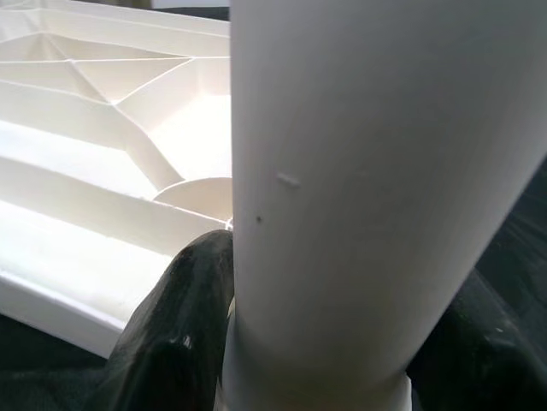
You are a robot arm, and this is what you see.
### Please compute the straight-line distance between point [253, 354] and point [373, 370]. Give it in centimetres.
2.2cm

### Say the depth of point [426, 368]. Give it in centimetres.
6.2cm

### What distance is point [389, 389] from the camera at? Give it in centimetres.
6.6cm

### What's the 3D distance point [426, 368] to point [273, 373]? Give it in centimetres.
2.8cm

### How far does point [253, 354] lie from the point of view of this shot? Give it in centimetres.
6.7cm

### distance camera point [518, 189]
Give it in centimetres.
5.5cm

